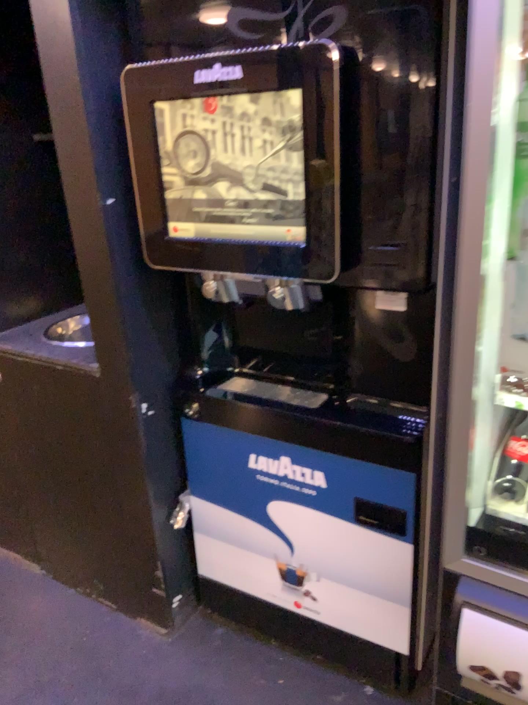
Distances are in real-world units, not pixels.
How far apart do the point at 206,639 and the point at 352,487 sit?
72 cm

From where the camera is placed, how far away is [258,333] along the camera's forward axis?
1.51 metres

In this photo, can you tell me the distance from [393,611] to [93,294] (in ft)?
3.40

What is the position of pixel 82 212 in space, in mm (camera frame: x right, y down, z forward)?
(-393, -289, 1289)

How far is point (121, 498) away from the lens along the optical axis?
1642mm

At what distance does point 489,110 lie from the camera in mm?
914

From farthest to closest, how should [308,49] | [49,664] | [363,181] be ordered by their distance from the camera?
1. [49,664]
2. [363,181]
3. [308,49]

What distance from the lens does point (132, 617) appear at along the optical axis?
1786 millimetres

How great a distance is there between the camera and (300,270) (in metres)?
1.18

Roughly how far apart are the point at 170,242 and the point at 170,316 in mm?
235

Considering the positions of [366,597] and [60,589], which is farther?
[60,589]

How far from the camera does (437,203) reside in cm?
113

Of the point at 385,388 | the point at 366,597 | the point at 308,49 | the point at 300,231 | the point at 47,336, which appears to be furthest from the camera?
the point at 47,336

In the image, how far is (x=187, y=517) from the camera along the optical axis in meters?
1.70

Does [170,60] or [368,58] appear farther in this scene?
[170,60]

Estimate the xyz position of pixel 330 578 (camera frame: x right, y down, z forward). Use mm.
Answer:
(168, 584, 1481)

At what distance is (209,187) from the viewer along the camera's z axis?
1240mm

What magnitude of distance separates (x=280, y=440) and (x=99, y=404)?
50cm

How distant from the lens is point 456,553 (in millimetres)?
1211

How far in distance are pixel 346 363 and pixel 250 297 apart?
10.5 inches

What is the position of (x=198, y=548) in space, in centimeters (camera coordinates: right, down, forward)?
(-19, 59, 173)

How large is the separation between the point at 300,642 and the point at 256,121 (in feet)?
4.49

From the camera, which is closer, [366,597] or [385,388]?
[385,388]
